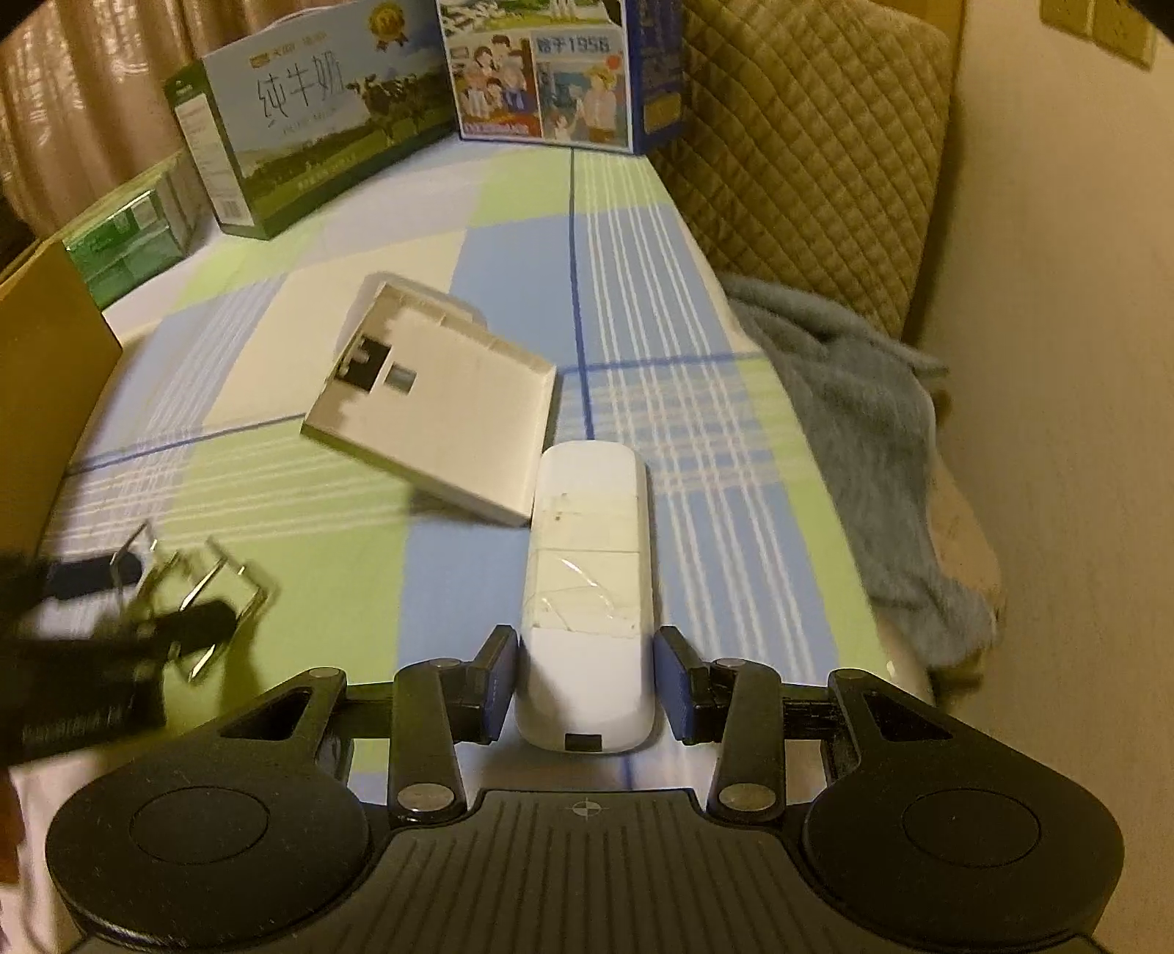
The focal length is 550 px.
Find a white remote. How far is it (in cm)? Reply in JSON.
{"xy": [585, 680], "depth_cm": 13.5}
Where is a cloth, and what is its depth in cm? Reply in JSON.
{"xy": [862, 402], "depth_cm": 53.1}
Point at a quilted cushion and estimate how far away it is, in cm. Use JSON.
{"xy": [800, 173], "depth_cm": 51.6}
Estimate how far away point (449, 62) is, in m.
0.414
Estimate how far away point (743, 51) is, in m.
0.405
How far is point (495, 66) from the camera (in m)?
0.399
